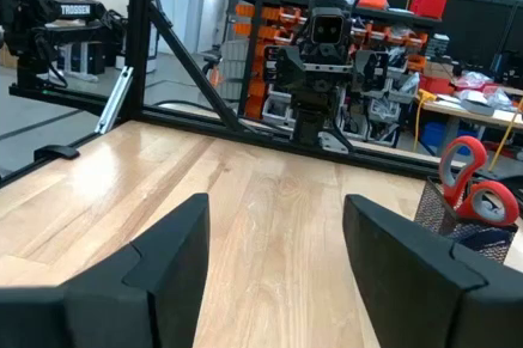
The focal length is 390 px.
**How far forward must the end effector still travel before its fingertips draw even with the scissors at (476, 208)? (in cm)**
19.9cm

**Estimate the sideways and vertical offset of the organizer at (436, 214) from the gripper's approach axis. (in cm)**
right 19.3cm; down 15.3cm

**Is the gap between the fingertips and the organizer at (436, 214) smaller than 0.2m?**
no

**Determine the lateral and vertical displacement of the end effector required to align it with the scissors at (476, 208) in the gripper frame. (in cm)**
right 19.8cm; down 11.6cm

